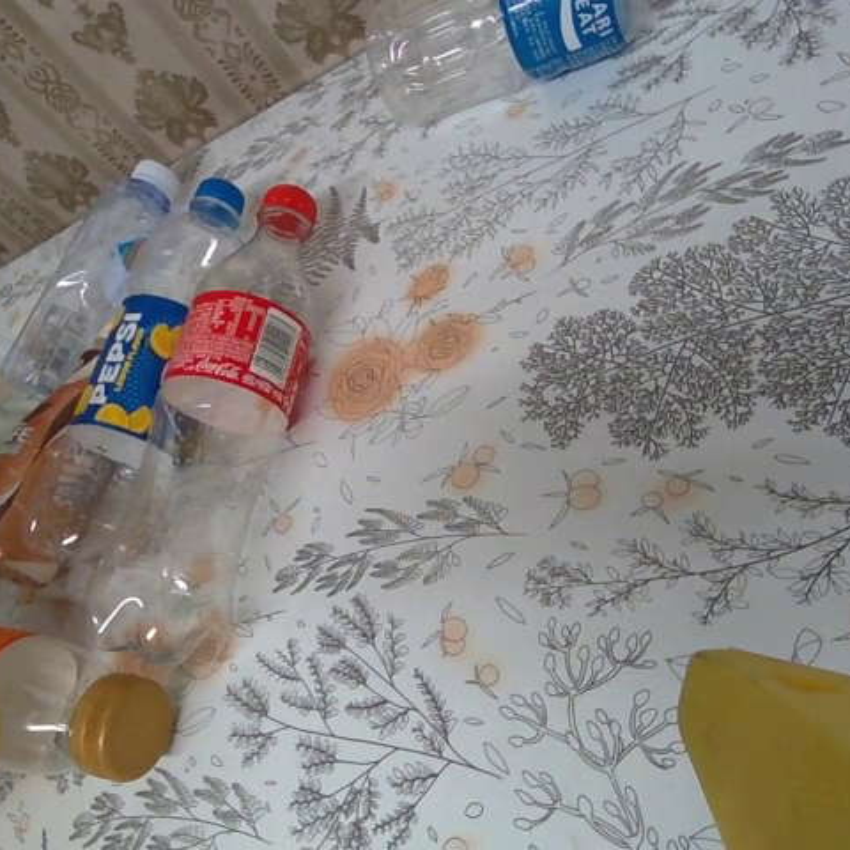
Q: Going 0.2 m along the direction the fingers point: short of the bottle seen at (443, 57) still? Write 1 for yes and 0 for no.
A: 1
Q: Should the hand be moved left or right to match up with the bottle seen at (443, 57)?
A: right
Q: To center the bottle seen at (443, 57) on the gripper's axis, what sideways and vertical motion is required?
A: right by 0.057 m; up by 0.092 m
